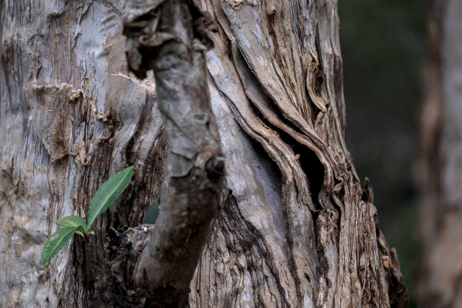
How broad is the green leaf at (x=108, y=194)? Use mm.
17 mm

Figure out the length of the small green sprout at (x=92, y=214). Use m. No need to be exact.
0.11 m

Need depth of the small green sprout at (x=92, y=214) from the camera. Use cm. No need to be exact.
48 cm

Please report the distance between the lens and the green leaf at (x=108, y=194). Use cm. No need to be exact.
48 cm

